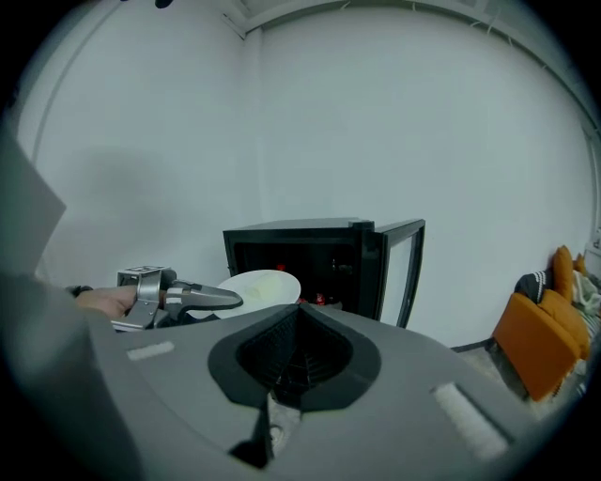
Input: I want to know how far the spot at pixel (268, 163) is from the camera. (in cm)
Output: Around 75.5 centimetres.
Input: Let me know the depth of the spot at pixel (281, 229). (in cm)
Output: Around 32.9 centimetres.
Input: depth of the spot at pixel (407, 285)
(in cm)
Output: Around 45.4 centimetres.
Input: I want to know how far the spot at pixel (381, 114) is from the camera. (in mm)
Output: Around 526 millimetres.
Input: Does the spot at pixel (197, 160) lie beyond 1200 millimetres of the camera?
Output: No.
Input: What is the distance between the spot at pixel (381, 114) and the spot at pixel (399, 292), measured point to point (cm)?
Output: Around 83.7 centimetres.
